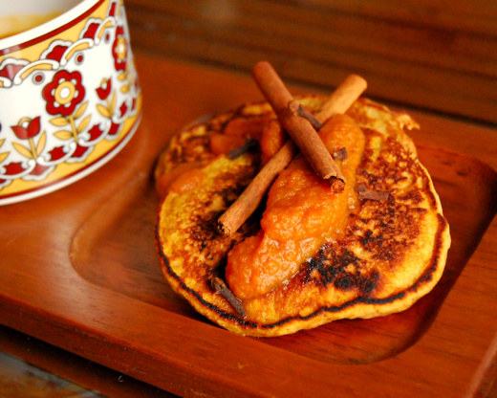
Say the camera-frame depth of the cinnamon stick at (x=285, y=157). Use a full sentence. From the viewpoint of this photo, the cinnamon stick at (x=285, y=157) is 0.362 m away.
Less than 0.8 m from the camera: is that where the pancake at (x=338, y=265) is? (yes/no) yes
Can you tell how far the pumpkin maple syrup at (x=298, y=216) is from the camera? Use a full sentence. Looking through the camera, the pumpkin maple syrup at (x=298, y=216) is about 0.326 m away.
